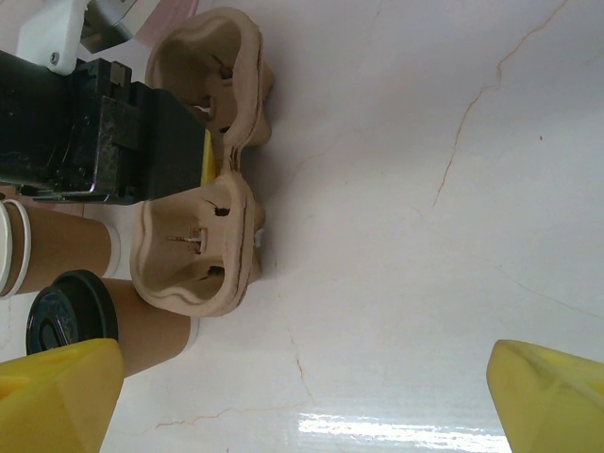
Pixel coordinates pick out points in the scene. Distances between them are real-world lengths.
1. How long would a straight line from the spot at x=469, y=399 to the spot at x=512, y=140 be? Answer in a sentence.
The Euclidean distance from the spot at x=469, y=399 to the spot at x=512, y=140 measures 14.5 cm.
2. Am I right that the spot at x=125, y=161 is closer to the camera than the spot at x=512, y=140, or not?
Yes.
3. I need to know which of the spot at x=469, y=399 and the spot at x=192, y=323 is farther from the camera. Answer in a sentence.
Of the spot at x=469, y=399 and the spot at x=192, y=323, the one sitting further away is the spot at x=192, y=323.
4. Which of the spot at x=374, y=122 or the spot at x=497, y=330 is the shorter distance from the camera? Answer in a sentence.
Of the spot at x=374, y=122 and the spot at x=497, y=330, the lower depth value goes to the spot at x=497, y=330.
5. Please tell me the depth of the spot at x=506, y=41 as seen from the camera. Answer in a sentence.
Along the camera's viewing axis, the spot at x=506, y=41 is 20.7 cm out.
